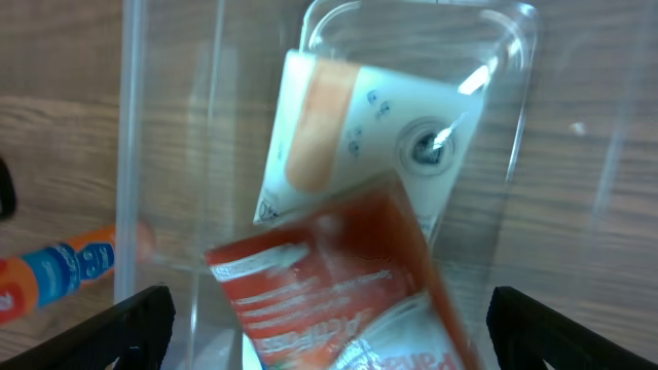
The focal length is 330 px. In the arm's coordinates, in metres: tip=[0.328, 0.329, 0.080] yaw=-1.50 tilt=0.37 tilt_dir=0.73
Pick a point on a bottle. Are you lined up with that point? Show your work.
Bottle: at (46, 273)
Where the gripper would land: (335, 285)
Error right in the image ≈ -0.137 m
Error up in the image ≈ -0.015 m (measured parallel to the ground, though from here the point appears above the landing spot)
Image right, in the arm's axes = (cos(yaw), sin(yaw)) = (cos(-1.50), sin(-1.50)) = (0.071, -0.997)
Image up, in the arm's axes = (-sin(yaw), cos(yaw)) = (0.997, 0.071)
Move = error right * image right + error up * image up = -0.137 * (0.071, -0.997) + (-0.015) * (0.997, 0.071) = (-0.025, 0.136) m
Goal = tip + move = (0.328, 0.329) + (-0.025, 0.136) = (0.303, 0.465) m
Distance to move = sqrt((-0.025)^2 + 0.136^2) = 0.138 m
Lined up (within 0.02 m)? 0.138 >= 0.02, so no
